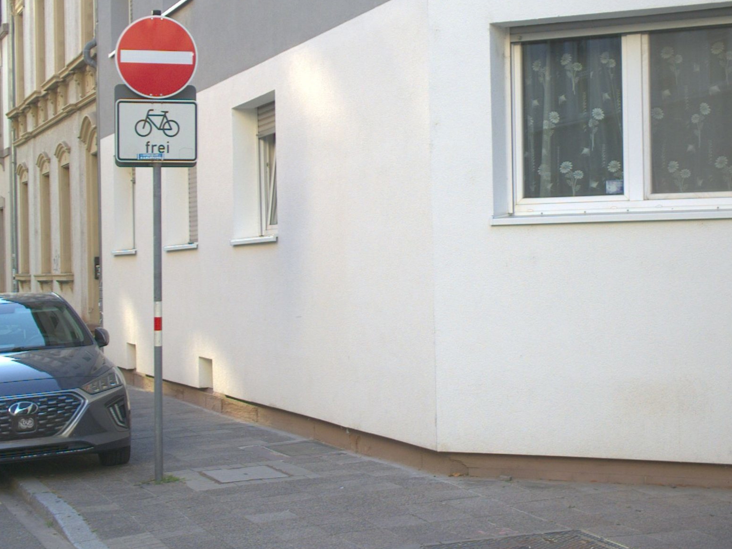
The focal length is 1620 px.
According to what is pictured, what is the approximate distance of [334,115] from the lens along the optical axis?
1340 centimetres

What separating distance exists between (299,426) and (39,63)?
61.6 feet

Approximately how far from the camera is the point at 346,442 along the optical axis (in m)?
13.5

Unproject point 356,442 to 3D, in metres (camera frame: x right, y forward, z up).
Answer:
(-0.08, 13.25, -1.36)

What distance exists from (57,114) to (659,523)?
21.6m

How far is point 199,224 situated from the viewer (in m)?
19.2

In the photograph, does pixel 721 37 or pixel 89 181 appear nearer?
pixel 721 37

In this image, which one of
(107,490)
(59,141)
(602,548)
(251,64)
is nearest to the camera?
(602,548)

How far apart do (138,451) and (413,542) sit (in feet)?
13.7

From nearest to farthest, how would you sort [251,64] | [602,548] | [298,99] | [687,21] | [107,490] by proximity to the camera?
1. [602,548]
2. [687,21]
3. [107,490]
4. [298,99]
5. [251,64]

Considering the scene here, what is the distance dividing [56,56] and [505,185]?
20.8 metres

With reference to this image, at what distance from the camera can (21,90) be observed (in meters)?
34.0

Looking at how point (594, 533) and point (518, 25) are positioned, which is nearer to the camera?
point (594, 533)

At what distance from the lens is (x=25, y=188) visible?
33873mm

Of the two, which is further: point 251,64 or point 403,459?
point 251,64

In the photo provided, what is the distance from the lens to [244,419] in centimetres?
1669

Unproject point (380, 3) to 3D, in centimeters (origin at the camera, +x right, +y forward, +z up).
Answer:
(11, 1221, 203)

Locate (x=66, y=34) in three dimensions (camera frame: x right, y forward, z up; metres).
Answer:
(-5.29, 28.58, 4.21)

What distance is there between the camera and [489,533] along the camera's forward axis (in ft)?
31.3

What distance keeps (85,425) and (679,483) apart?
4543 millimetres

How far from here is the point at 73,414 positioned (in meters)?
12.3

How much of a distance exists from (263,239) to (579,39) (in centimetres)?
596

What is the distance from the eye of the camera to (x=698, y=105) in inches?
418
